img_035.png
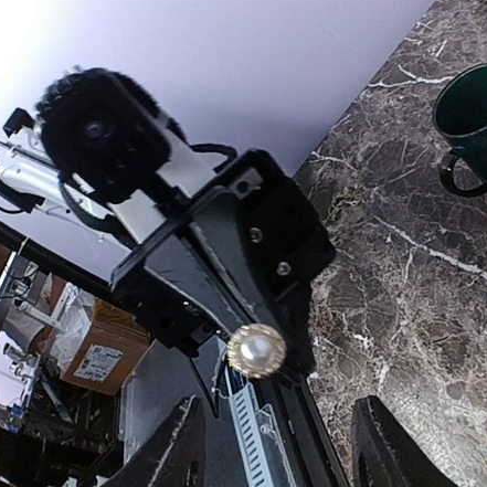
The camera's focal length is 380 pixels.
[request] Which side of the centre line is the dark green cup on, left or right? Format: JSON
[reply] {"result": "right"}
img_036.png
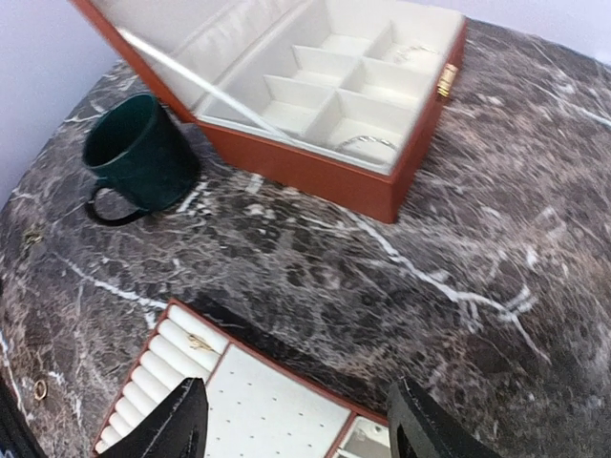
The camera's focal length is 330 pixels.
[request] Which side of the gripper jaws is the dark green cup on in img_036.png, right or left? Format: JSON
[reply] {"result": "left"}
